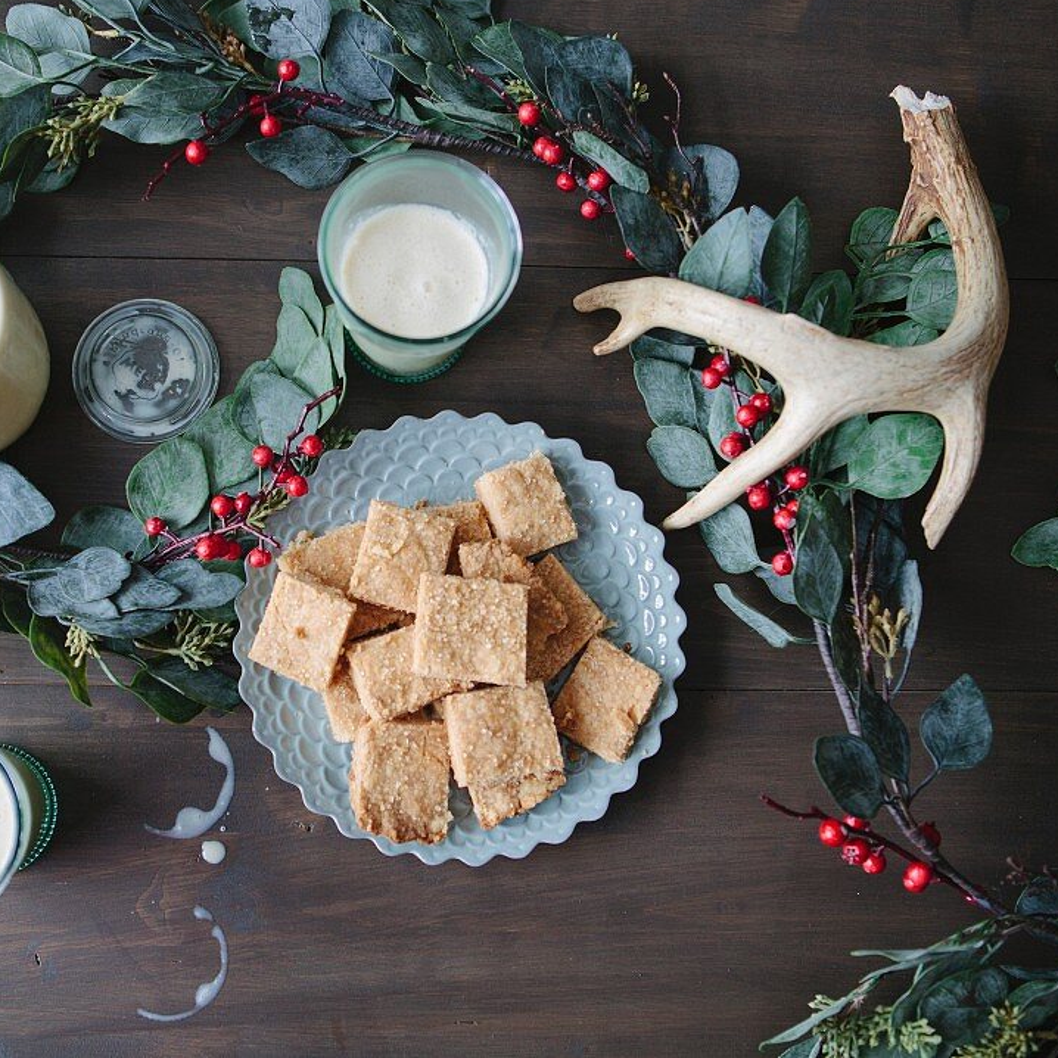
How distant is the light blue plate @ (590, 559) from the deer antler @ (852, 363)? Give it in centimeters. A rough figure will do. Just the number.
15

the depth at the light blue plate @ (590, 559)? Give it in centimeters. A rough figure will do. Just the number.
71

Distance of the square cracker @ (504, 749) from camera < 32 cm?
No

